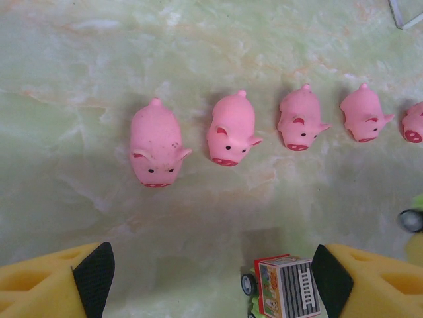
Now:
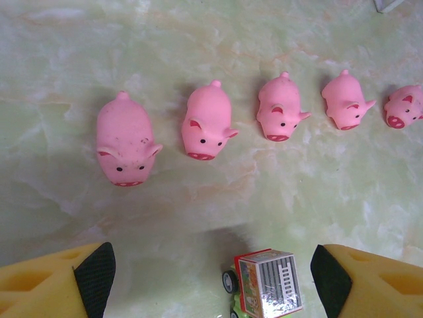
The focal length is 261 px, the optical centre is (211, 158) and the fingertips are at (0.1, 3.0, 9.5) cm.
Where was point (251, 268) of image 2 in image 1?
[272, 271]
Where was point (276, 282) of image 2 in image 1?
[296, 286]
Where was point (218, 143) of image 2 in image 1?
[242, 150]
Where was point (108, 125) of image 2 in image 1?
[142, 129]
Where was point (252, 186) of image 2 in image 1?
[271, 193]
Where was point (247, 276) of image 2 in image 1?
[267, 279]
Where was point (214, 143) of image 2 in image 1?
[238, 150]
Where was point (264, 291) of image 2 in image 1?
[284, 294]
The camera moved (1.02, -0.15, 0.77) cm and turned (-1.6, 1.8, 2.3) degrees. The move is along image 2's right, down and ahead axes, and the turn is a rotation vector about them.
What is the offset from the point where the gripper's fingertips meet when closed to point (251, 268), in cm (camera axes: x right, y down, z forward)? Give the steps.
In image 1: (272, 271)
Lens distortion: small
Corrected for the turn = (272, 271) rotated by (1.6, -1.8, -2.3) degrees = (267, 259)
Disparity in x = 267 - 251 = 16 px
Pixels from centre = 267 - 211 = 56 px
Depth = (focal length * move right - pixels from centre * move ahead) / disparity = (261 * 1.02 - 56 * 0.77) / 16 = (266.22 - 43.12) / 16 = 223.1 / 16 = 13.9 cm
Right of the camera = (x - centre x) * depth / focal length = (251 - 211) * 13.9 / 261 = 2.1 cm
Down from the camera = (y - centre y) * depth / focal length = (268 - 158) * 13.9 / 261 = 5.9 cm
Offset = (right, down, depth) - fingertips = (2.1, 5.9, 13.9) - (0.1, 3.0, 9.5) = (2.0, 2.9, 4.4) cm
Between the fingers? no
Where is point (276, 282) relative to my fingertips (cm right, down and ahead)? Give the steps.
In image 1: (296, 286)
Lens distortion: small
Corrected for the turn = (296, 286) rotated by (1.6, -1.8, -2.3) degrees = (291, 273)
Disparity in x = 291 - 276 = 15 px
Pixels from centre = 291 - 211 = 80 px
Depth = (focal length * move right - pixels from centre * move ahead) / disparity = (261 * 1.02 - 80 * 0.77) / 15 = (266.22 - 61.6) / 15 = 204.62 / 15 = 13.6 cm
Right of the camera = (x - centre x) * depth / focal length = (276 - 211) * 13.6 / 261 = 3.4 cm
Down from the camera = (y - centre y) * depth / focal length = (282 - 158) * 13.6 / 261 = 6.5 cm
Offset = (right, down, depth) - fingertips = (3.4, 6.5, 13.6) - (0.1, 3.0, 9.5) = (3.3, 3.5, 4.1) cm
Between the fingers? no
